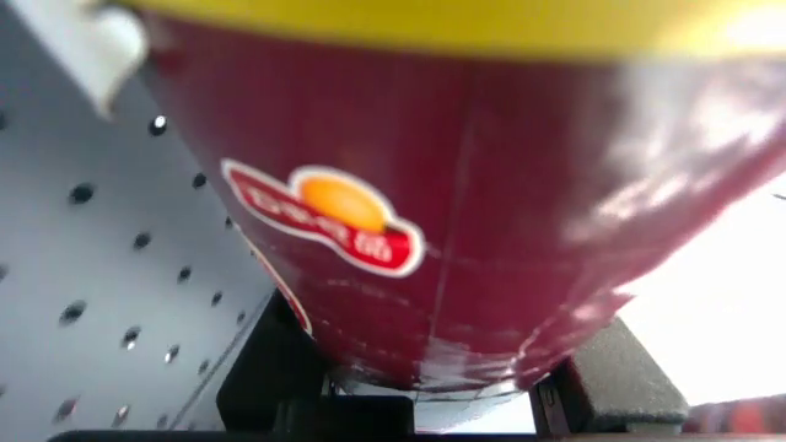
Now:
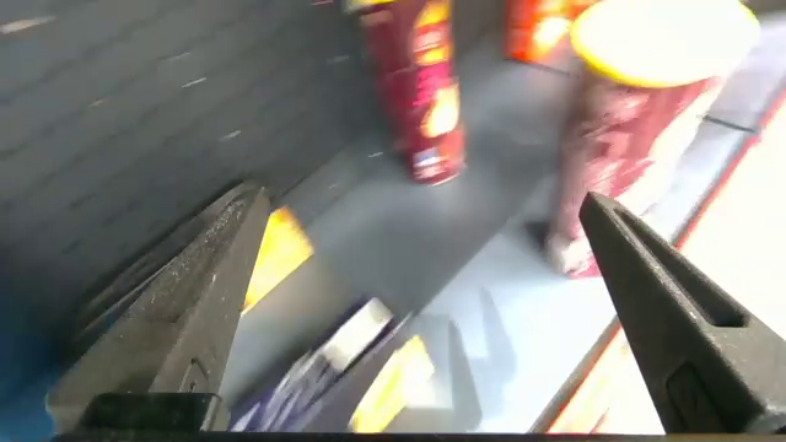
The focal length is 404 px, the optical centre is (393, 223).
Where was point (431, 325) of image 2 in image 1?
out of view
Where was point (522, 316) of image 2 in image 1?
out of view
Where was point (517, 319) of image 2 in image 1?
out of view
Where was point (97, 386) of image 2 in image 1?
on the gripper
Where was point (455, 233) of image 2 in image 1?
out of view
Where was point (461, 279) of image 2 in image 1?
out of view
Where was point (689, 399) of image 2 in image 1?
on the gripper
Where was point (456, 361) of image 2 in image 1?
out of view
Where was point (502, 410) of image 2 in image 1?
out of view
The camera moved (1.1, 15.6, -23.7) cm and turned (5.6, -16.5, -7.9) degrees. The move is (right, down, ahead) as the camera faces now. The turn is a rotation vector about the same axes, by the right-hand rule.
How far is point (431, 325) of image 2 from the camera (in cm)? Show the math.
In image 1: out of view, so can't triangulate
Depth ~ 33.8 cm
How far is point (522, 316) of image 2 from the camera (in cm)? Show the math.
In image 1: out of view, so can't triangulate
Depth ~ 33.0 cm
